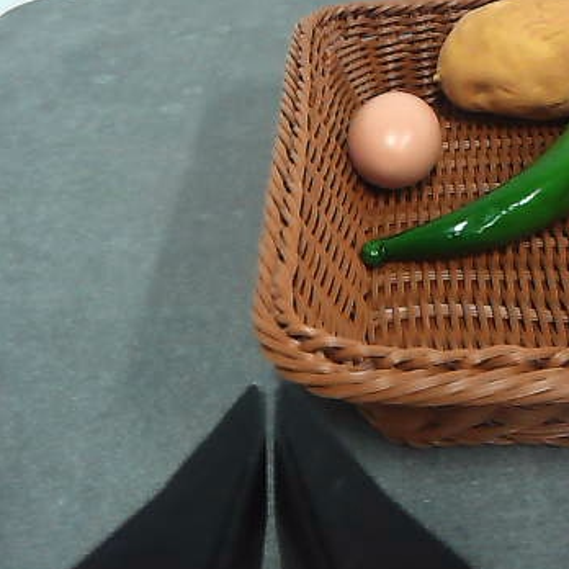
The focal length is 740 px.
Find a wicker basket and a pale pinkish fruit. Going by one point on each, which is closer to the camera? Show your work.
Wicker basket: at (519, 367), depth ≈ 19.7 cm
Pale pinkish fruit: at (393, 141), depth ≈ 33.0 cm
Depths: 19.7 < 33.0
Closer: wicker basket
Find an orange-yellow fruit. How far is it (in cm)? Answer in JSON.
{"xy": [535, 53], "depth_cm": 35.6}
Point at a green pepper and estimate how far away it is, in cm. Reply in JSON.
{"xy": [519, 192], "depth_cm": 30.4}
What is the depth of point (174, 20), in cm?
63.7
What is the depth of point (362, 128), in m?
0.34
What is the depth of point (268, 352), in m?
0.21
